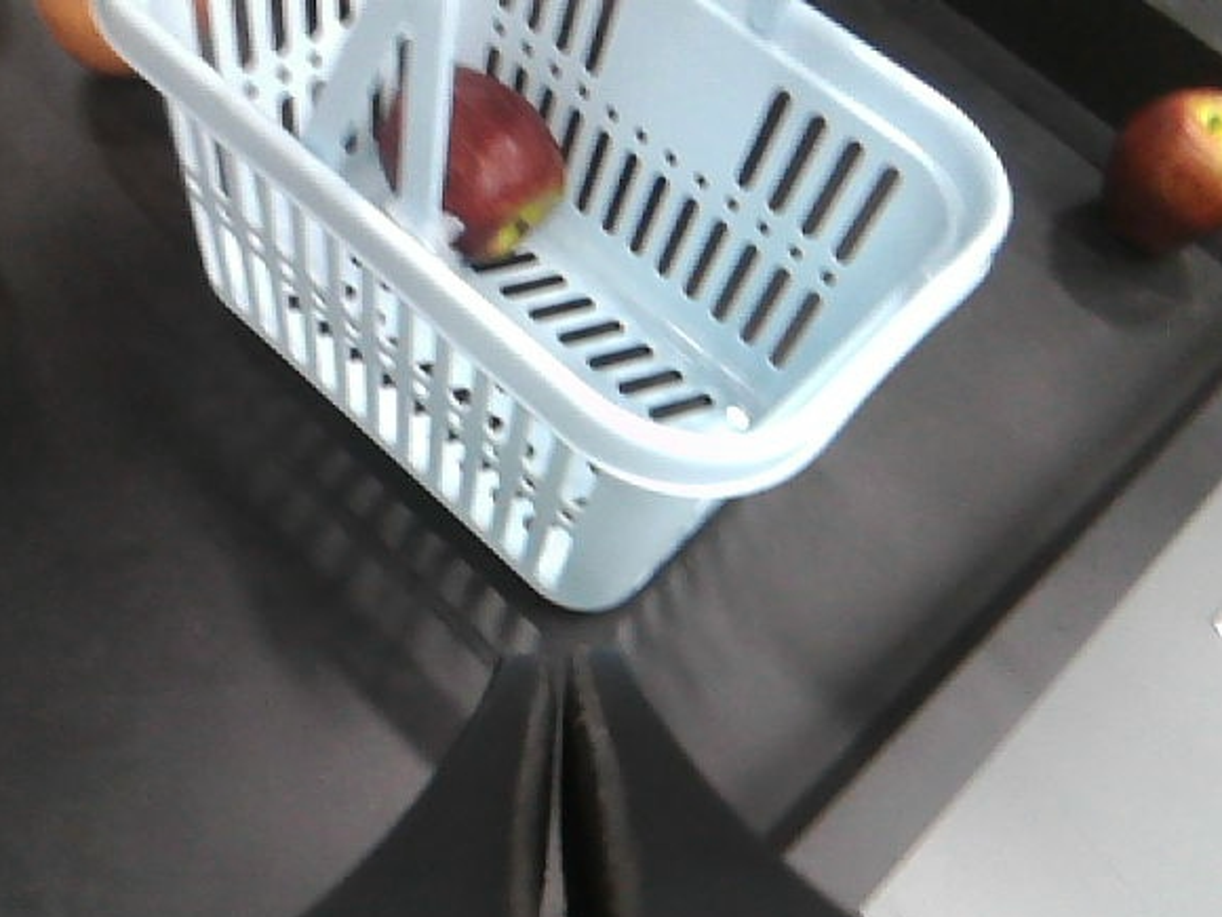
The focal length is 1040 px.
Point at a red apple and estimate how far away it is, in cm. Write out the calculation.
Location: (1183, 169)
Opposite edges: (1180, 91), (1180, 245)
Size in the image = 245 - 91 = 154 px
True size ~ 7.6 cm
Depth = focal length * true size / size in the image = 1040 * 7.6 / 154 = 51.3 cm
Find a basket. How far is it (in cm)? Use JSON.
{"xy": [780, 211], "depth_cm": 41.4}
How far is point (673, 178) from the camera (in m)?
0.428
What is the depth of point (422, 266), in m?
0.267
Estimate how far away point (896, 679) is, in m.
0.406
